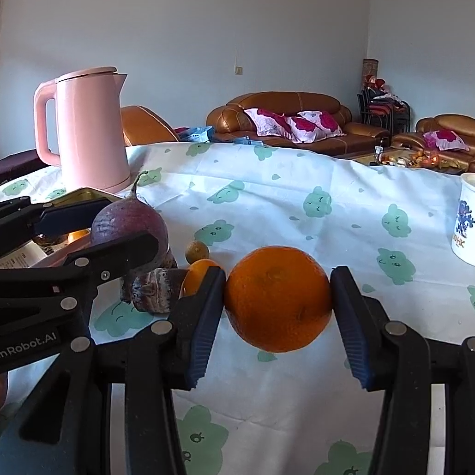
Of the two ends of the x-interval covering the pink kettle and the small orange at 276,291, which, left or right, is set by the small orange at 276,291?
Answer:
right
If someone pokes the left side of the pink kettle from the camera's perspective, does it slide closer or farther with respect to the small orange at 276,291?
Answer:
closer
Moving straight at a fixed speed, which of the pink kettle or the small orange at 276,291 would take the camera fewer seconds to touch?
Answer:
the small orange
If the true camera distance of the small orange at 276,291 were mistakenly recorded as the distance of the pink kettle, would the recorded value for the pink kettle be too low or too high?
Answer:
too low
